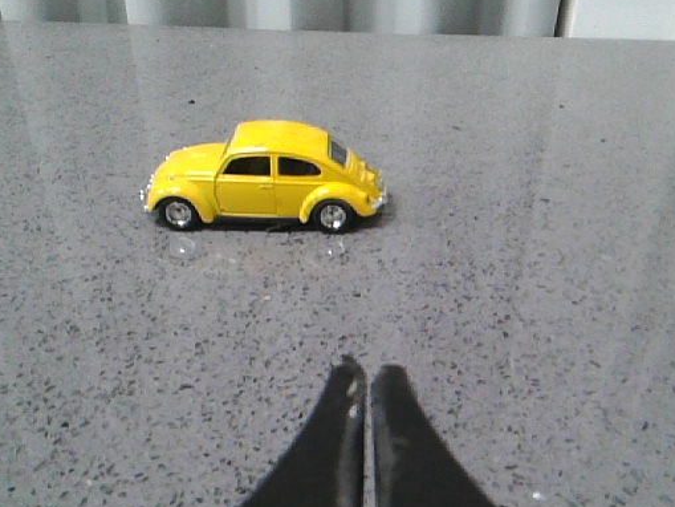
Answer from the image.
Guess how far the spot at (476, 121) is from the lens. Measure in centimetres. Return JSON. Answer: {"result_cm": 42}
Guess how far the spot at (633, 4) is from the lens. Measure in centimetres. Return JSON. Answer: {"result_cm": 58}
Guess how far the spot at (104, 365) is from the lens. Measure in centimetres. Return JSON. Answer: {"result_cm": 22}
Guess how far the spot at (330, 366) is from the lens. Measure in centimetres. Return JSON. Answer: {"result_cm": 22}
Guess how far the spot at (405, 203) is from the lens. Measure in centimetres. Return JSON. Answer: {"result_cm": 32}
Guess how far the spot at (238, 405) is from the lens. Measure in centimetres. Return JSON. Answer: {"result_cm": 21}
